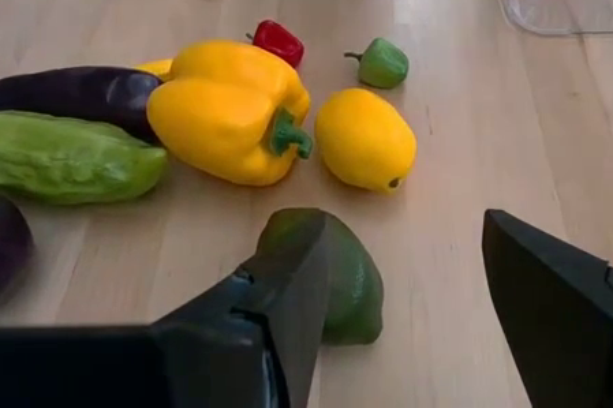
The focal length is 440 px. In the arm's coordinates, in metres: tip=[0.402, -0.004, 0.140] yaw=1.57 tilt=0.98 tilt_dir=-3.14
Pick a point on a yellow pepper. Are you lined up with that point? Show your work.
Yellow pepper: at (228, 107)
Where the gripper would land if lowered vertically: (383, 360)
Error right in the picture ~ -0.077 m
Error up in the picture ~ 0.105 m
Picture right, in the arm's axes = (cos(yaw), sin(yaw)) = (cos(1.57), sin(1.57)) = (0.001, 1.000)
Picture up, in the arm's axes = (-sin(yaw), cos(yaw)) = (-1.000, 0.001)
Move = error right * picture right + error up * picture up = -0.077 * (0.001, 1.000) + 0.105 * (-1.000, 0.001) = (-0.105, -0.077) m
Goal = tip + move = (0.402, -0.004) + (-0.105, -0.077) = (0.297, -0.081) m
Distance to move = sqrt((-0.105)**2 + (-0.077)**2) = 0.130 m
Lined up (within 0.02 m)? 0.130 >= 0.02, so no
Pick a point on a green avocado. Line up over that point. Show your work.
Green avocado: at (352, 325)
Where the gripper would land if lowered vertically: (383, 360)
Error right in the picture ~ -0.014 m
Error up in the picture ~ 0.008 m
Picture right, in the arm's axes = (cos(yaw), sin(yaw)) = (cos(1.57), sin(1.57)) = (0.001, 1.000)
Picture up, in the arm's axes = (-sin(yaw), cos(yaw)) = (-1.000, 0.001)
Move = error right * picture right + error up * picture up = -0.014 * (0.001, 1.000) + 0.008 * (-1.000, 0.001) = (-0.008, -0.014) m
Goal = tip + move = (0.402, -0.004) + (-0.008, -0.014) = (0.394, -0.018) m
Distance to move = sqrt((-0.008)**2 + (-0.014)**2) = 0.016 m
Already lined up (within 0.02 m)? 0.016 < 0.02, so yes
